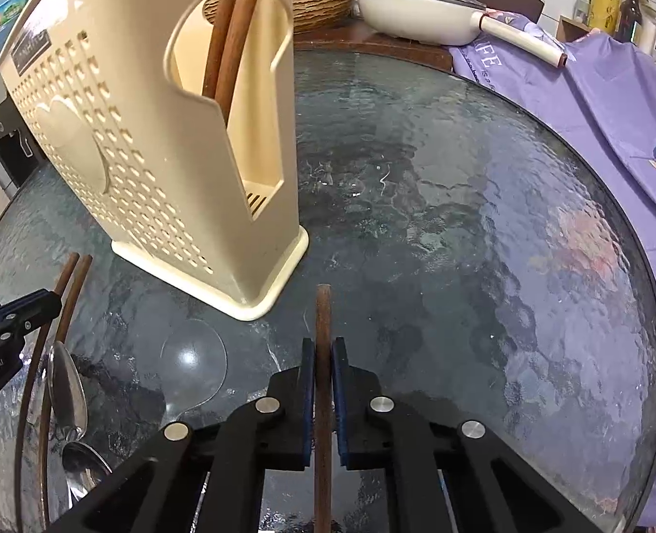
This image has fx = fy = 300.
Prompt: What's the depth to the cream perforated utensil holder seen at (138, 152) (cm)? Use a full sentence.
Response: The distance from the camera to the cream perforated utensil holder seen at (138, 152) comes out to 6 centimetres.

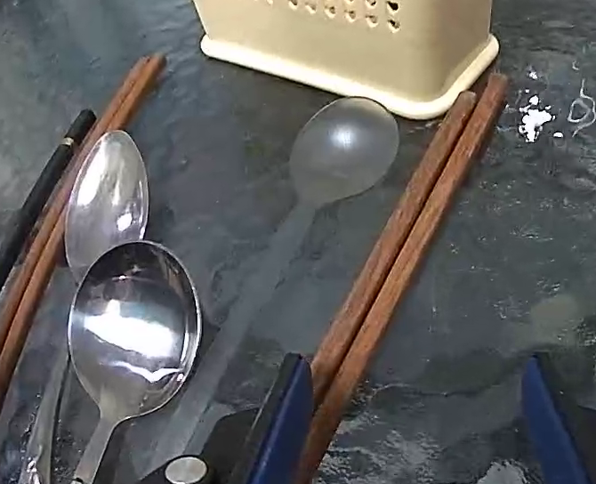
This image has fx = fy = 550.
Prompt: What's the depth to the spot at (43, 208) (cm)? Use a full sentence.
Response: The distance from the camera to the spot at (43, 208) comes out to 21 centimetres.

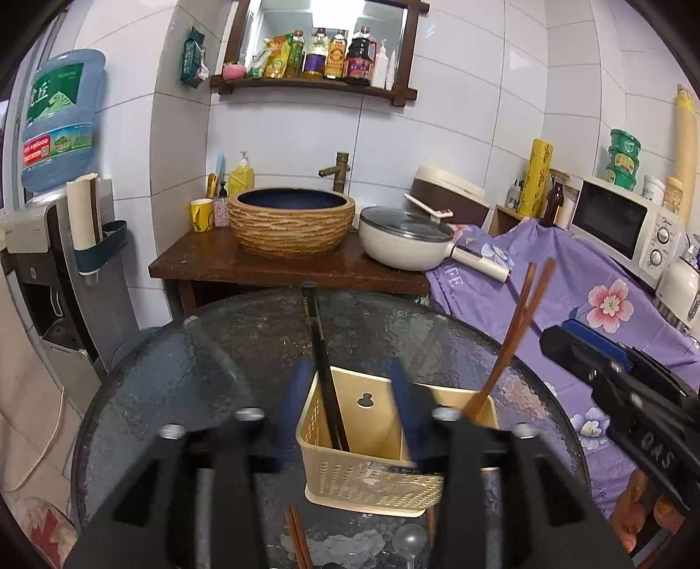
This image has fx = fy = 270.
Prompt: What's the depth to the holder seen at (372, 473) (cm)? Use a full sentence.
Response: The distance from the camera to the holder seen at (372, 473) comes out to 15 centimetres.

